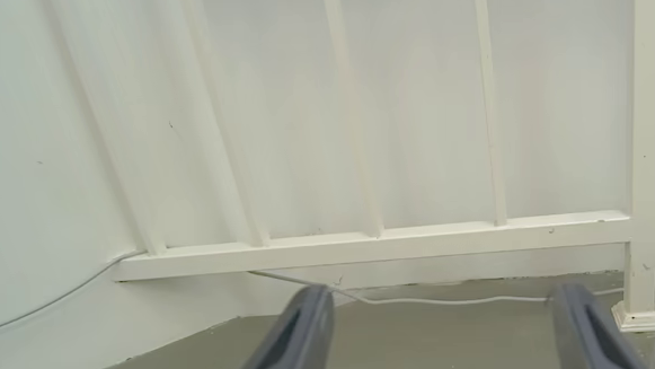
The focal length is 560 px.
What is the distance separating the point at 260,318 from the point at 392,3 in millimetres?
625

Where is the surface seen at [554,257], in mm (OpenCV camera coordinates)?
(426, 134, 986)

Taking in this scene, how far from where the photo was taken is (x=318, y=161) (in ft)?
3.536

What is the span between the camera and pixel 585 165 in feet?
3.067

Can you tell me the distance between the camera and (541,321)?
0.843 m

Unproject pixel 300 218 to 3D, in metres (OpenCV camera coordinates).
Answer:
(-0.050, 0.068, 1.126)

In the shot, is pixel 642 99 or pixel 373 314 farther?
pixel 373 314

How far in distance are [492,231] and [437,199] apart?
256mm

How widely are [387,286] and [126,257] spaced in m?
0.472

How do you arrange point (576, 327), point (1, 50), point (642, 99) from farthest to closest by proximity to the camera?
point (1, 50) → point (642, 99) → point (576, 327)

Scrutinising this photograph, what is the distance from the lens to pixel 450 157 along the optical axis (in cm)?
100.8

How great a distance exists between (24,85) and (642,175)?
890 mm

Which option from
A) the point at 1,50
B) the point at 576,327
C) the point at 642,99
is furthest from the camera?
the point at 1,50

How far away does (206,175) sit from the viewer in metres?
1.040

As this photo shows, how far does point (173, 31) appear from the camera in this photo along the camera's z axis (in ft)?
3.193

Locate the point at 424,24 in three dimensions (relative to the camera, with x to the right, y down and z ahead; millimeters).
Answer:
(165, -266, 946)

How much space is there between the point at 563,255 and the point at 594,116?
259 mm

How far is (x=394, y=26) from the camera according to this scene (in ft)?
3.136

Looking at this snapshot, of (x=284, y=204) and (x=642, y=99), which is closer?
(x=642, y=99)

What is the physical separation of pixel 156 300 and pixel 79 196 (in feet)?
0.725

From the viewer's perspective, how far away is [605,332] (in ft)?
0.273

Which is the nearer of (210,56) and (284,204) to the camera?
(210,56)

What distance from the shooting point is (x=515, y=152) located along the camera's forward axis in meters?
0.961
